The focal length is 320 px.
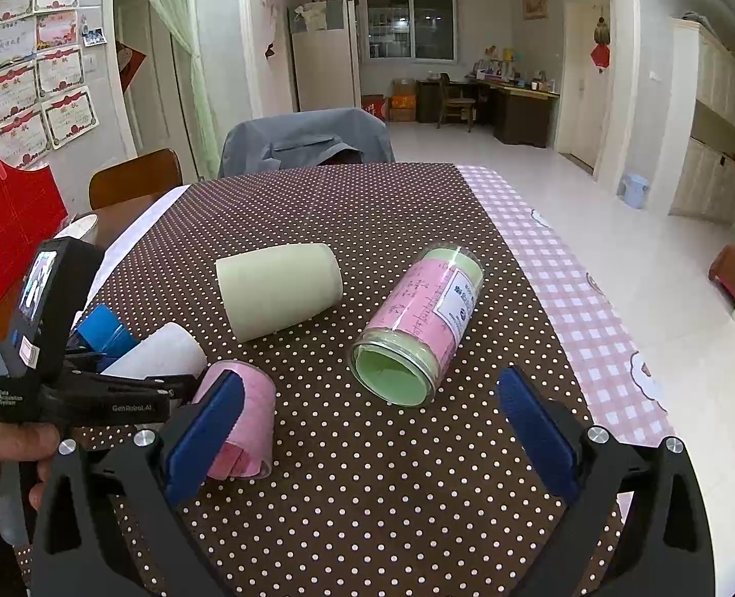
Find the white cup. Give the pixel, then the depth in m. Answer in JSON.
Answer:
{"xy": [159, 352], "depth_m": 0.204}

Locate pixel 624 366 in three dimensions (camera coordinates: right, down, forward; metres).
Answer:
(0.248, 0.070, 0.227)

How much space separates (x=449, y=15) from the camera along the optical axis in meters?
3.154

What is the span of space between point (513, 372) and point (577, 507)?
6.0 cm

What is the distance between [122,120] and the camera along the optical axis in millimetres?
977

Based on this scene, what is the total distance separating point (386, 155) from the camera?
2.694 ft

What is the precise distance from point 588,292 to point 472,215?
201 mm

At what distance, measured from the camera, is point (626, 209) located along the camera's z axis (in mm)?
1985

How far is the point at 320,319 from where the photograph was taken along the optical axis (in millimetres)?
302

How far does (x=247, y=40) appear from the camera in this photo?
4.941ft

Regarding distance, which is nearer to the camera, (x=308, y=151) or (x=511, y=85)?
(x=308, y=151)

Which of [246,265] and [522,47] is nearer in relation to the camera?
[246,265]

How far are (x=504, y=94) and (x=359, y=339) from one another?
13.071ft

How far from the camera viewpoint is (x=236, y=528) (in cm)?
15.9

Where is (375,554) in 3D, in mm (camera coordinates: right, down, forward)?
(4, 160, 149)

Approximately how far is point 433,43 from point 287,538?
525.9cm

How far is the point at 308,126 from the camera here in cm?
79.6

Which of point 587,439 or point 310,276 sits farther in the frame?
point 310,276
